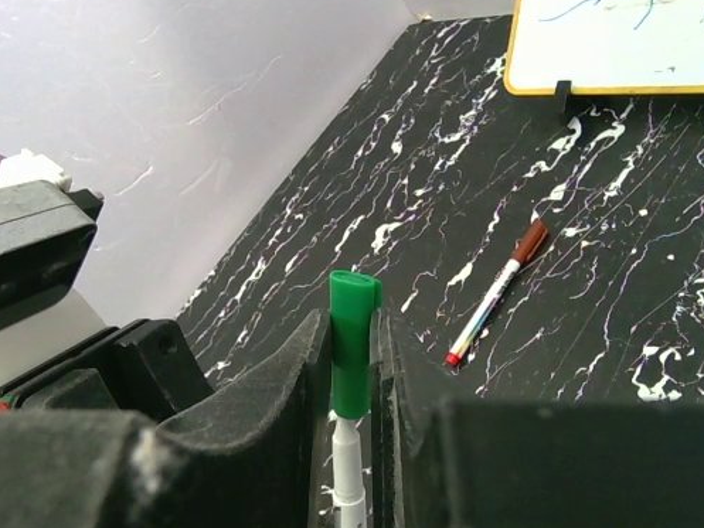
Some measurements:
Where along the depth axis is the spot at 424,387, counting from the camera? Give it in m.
Seen from the camera, the spot at 424,387 lies at a depth of 0.089 meters.
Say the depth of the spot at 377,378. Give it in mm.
Along the camera's viewing axis, the spot at 377,378 is 94 millimeters out.
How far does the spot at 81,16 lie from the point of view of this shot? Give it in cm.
The camera is separated from the spot at 81,16 by 64.1 centimeters.
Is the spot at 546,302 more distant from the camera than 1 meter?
no
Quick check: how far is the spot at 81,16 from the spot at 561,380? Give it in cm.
Straight-line distance, the spot at 81,16 to the spot at 561,380: 63.5 centimeters.
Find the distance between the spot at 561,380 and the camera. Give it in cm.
The spot at 561,380 appears at a camera distance of 37.9 centimeters.
